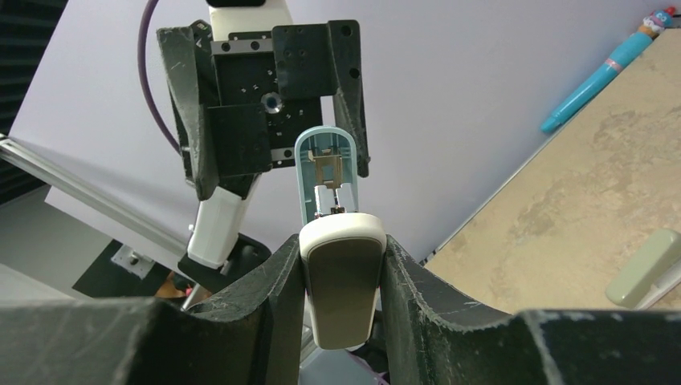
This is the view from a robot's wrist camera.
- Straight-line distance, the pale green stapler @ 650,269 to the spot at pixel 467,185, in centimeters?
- 45.8 cm.
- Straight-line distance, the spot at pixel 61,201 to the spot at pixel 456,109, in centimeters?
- 105.8 cm.
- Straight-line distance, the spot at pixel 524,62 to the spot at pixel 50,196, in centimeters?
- 124.6 cm.
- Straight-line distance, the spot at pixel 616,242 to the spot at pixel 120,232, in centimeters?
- 107.0 cm.
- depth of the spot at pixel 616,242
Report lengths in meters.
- 0.486 m.
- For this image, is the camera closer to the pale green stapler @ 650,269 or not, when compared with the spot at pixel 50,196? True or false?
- True.
